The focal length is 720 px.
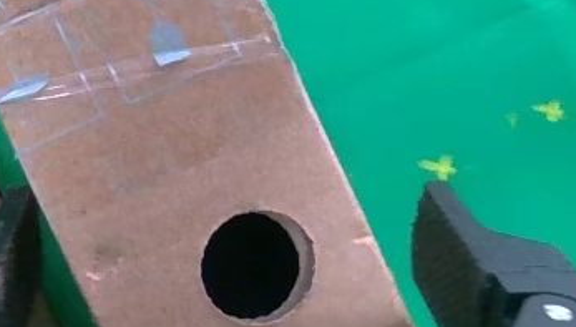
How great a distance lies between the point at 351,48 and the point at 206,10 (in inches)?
7.26

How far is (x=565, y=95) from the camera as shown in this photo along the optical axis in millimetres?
332

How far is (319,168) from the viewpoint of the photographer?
13.7 centimetres

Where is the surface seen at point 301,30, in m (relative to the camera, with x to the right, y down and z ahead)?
(0.004, -0.056, 0.309)

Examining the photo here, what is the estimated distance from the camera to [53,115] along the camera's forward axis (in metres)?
0.130

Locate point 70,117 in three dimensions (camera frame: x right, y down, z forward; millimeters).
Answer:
(-41, -9, 131)

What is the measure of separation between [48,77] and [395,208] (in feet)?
0.699

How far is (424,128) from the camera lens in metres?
0.321

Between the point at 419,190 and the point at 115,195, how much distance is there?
0.208 metres

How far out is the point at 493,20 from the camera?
1.067ft

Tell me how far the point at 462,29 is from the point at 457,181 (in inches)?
2.57

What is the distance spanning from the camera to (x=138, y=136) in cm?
13.3

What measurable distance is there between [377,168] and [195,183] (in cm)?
19.1

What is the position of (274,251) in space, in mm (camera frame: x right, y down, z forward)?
(-3, 17, 140)

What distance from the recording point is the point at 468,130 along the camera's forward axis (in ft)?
1.066

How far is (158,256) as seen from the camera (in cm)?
13.4

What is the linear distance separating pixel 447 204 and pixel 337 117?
16.3 centimetres

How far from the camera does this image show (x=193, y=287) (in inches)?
5.29
